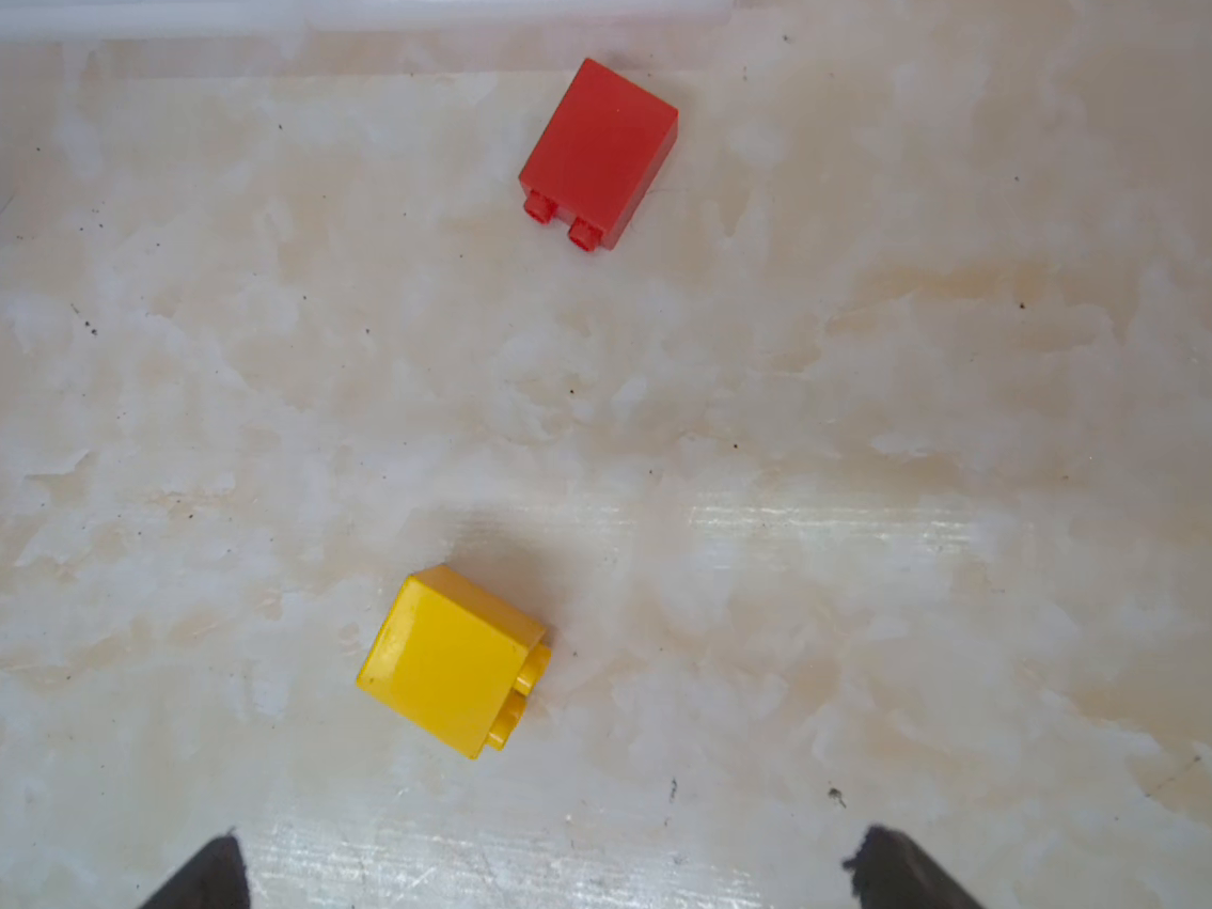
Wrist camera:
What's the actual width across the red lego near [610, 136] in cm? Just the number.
3.4
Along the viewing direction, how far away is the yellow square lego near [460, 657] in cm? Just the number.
19.0
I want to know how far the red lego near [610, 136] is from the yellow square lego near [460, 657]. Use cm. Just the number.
14.3
